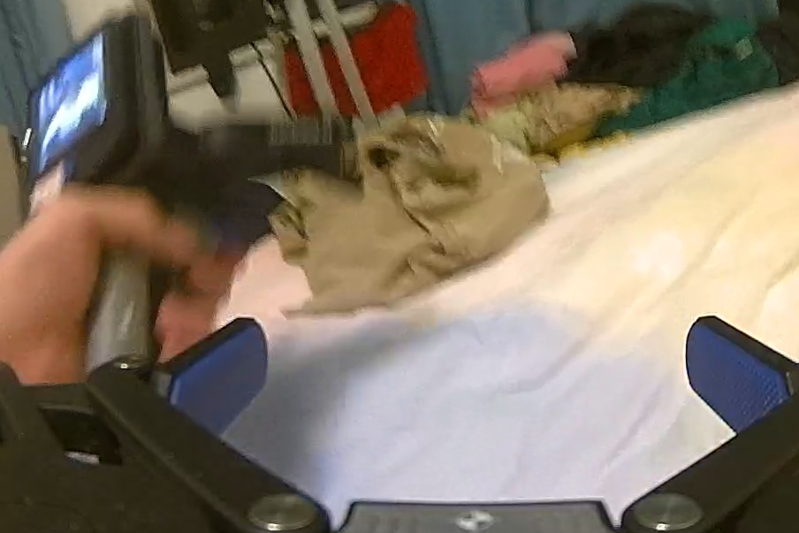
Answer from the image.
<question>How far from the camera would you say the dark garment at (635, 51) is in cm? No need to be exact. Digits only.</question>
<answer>133</answer>
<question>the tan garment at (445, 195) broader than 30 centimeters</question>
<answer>nope</answer>
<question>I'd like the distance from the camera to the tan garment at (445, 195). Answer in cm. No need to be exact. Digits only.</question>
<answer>54</answer>
